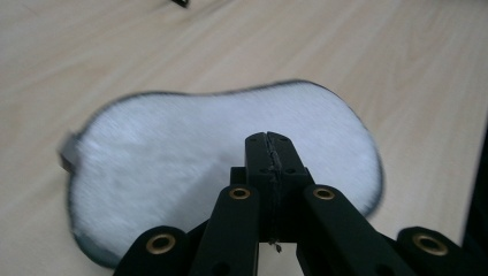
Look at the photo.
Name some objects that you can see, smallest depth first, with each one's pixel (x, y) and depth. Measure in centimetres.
black plastic part: [137, 260]; 6.2 cm
black plastic part: [428, 252]; 6.4 cm
black plastic part: [229, 240]; 6.5 cm
black plastic part: [336, 237]; 6.6 cm
black plastic part: [68, 151]; 13.8 cm
white sponge pad: [147, 161]; 14.4 cm

